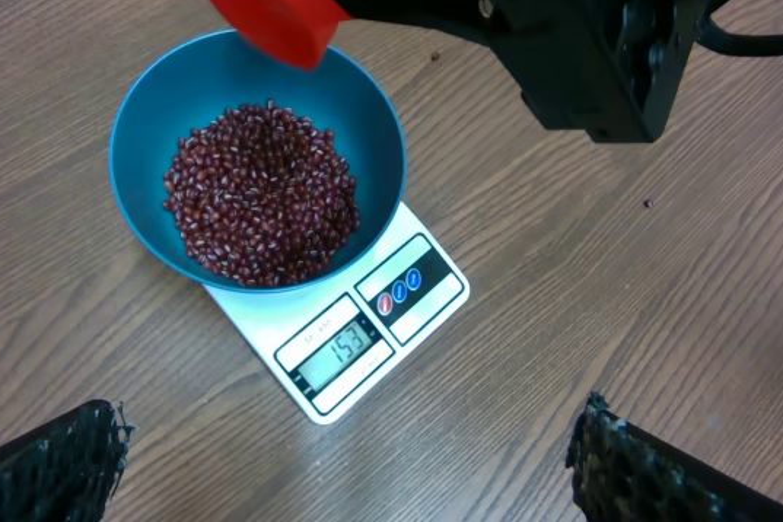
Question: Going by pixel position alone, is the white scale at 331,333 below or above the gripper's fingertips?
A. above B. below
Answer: A. above

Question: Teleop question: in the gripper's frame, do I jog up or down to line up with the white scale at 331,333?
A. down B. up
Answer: A. down

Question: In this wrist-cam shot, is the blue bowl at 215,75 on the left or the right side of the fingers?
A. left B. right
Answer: A. left

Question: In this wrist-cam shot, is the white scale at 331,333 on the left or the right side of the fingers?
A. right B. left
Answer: B. left

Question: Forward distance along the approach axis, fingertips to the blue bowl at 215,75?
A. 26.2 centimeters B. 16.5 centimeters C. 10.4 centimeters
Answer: A. 26.2 centimeters

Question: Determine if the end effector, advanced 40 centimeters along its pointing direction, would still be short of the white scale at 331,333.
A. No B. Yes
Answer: A. No

